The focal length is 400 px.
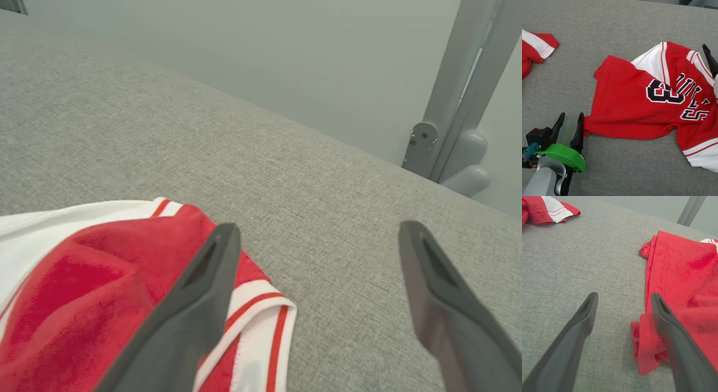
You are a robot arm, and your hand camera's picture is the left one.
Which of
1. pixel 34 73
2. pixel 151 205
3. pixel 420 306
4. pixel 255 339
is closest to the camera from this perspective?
pixel 420 306

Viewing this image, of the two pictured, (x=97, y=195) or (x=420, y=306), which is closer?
(x=420, y=306)

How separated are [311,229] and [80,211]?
0.116 metres

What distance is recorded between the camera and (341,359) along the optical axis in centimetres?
15.7

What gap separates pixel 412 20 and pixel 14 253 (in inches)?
17.99

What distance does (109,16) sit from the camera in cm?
77.5

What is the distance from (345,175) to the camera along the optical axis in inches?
9.29

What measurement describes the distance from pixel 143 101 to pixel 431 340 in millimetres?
256

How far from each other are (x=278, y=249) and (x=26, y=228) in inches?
4.71

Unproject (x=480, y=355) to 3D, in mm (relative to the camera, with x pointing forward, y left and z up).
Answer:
(66, -39, -28)

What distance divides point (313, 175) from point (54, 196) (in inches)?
5.52

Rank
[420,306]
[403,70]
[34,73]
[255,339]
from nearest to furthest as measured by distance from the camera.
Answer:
[420,306]
[255,339]
[34,73]
[403,70]

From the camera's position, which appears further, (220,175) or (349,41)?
(349,41)

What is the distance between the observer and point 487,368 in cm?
6.4

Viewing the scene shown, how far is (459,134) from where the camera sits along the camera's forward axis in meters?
0.500

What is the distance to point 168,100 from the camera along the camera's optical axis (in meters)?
0.288

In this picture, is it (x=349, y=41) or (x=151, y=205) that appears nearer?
(x=151, y=205)

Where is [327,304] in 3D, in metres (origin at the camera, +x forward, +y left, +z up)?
(0.173, -0.030, -0.048)

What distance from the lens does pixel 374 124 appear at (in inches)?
22.25

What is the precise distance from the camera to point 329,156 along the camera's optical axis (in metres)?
0.250

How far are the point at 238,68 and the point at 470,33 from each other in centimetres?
35.9

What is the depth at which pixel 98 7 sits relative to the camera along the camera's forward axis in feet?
2.561

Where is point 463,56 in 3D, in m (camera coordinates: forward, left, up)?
(0.443, -0.236, 0.164)
